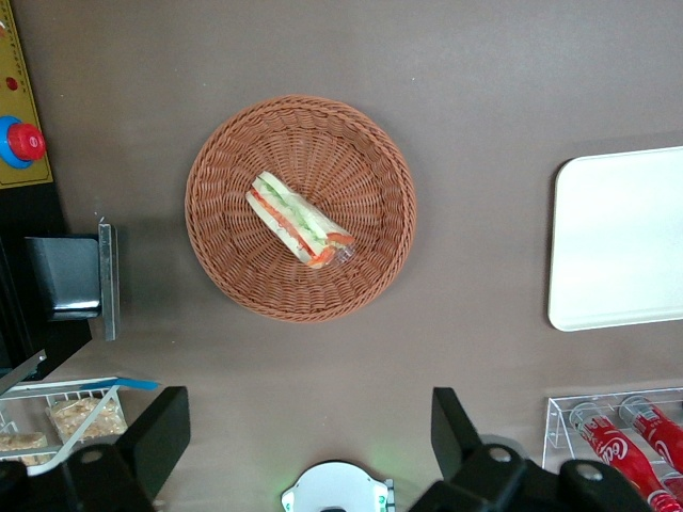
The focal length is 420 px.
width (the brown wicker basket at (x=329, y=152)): 290 millimetres
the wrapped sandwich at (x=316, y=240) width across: 55 millimetres
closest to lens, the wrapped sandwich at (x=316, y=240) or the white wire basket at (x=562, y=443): the wrapped sandwich
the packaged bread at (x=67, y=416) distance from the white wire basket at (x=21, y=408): 88 millimetres
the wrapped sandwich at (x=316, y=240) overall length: 159 millimetres
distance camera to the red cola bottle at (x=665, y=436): 627 millimetres
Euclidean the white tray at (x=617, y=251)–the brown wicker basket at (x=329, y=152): 450 millimetres
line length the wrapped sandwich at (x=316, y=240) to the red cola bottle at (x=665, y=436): 616 millimetres
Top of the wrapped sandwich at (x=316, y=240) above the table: 134 millimetres
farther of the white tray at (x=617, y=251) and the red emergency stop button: the white tray
